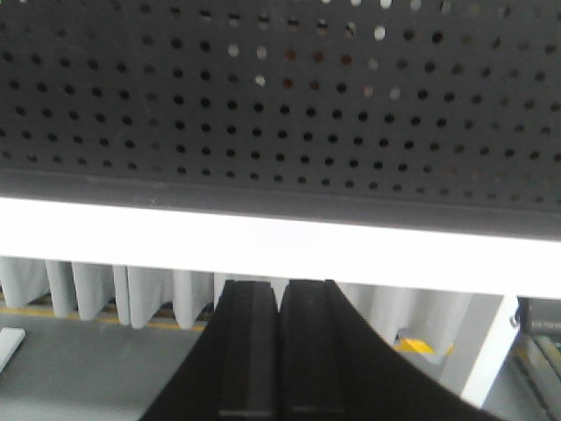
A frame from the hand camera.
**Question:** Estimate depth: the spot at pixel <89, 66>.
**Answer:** 259mm, roughly.

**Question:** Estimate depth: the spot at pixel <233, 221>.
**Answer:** 308mm, roughly.

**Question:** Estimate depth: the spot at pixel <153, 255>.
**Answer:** 294mm, roughly.

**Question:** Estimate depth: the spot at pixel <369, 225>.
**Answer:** 313mm, roughly.

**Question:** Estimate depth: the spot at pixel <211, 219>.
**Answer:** 307mm, roughly.

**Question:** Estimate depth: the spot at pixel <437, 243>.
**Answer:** 309mm, roughly.

